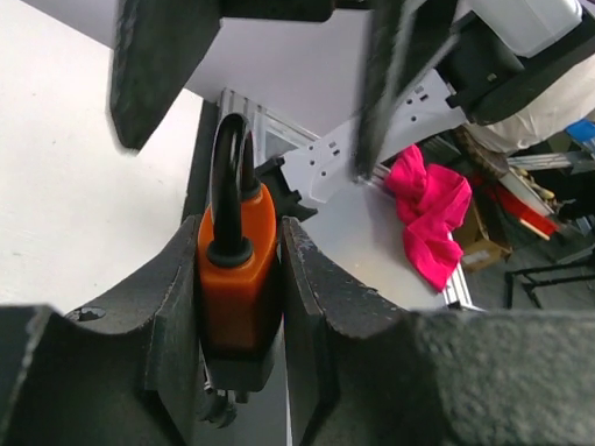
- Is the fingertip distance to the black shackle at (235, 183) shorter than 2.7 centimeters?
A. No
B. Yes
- A. No
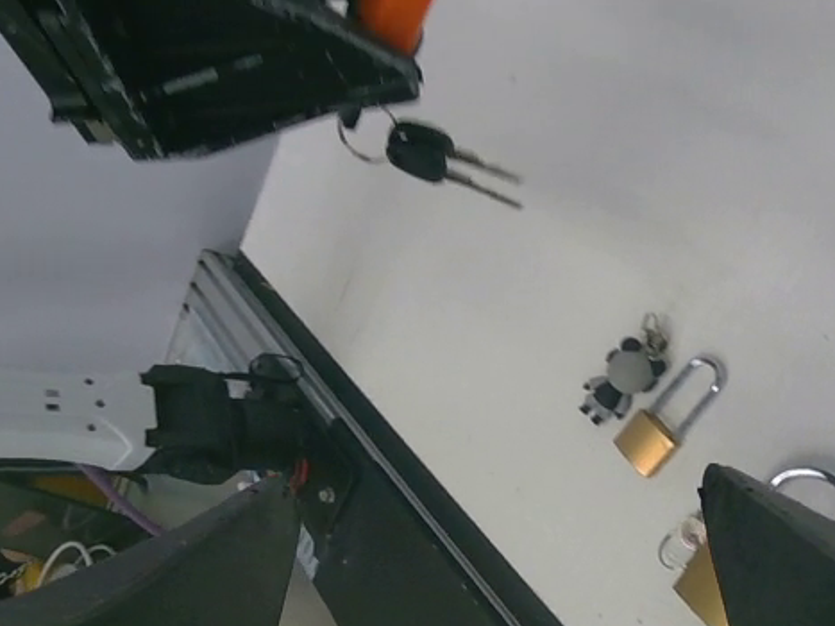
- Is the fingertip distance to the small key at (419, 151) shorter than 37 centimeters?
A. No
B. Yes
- B. Yes
